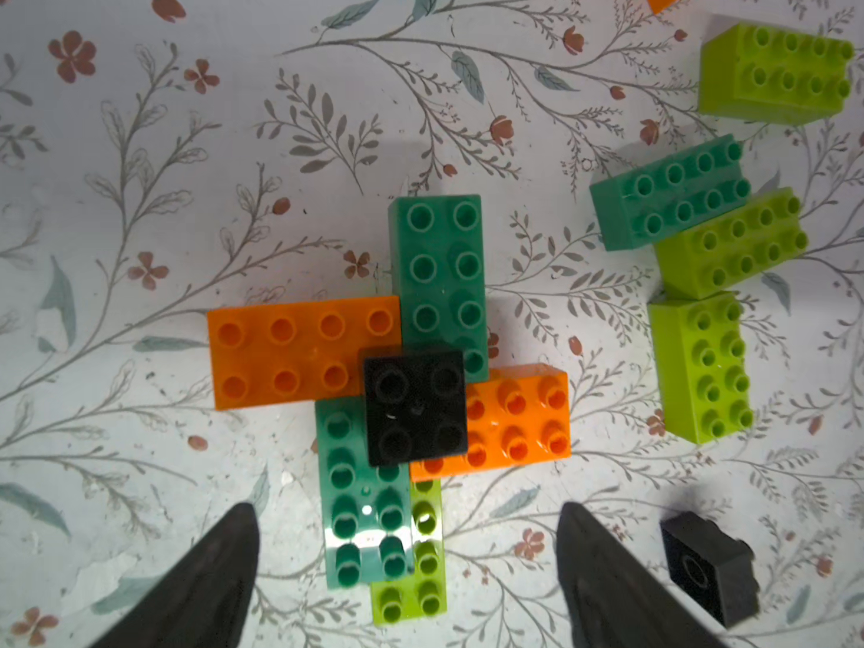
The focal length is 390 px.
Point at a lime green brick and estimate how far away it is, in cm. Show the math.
Pixel: (771, 75)
Edges: (700, 64), (851, 87)
Apparent span = √((851 − 700)² + (87 − 64)²) = 153 px
Actual span ≈ 7.2 cm
Depth = focal length × actual span ÷ apparent span = 390 × 7.2 ÷ 153 = 18.4 cm
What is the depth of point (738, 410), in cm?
18.2
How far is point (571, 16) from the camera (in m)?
0.183
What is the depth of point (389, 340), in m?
0.137
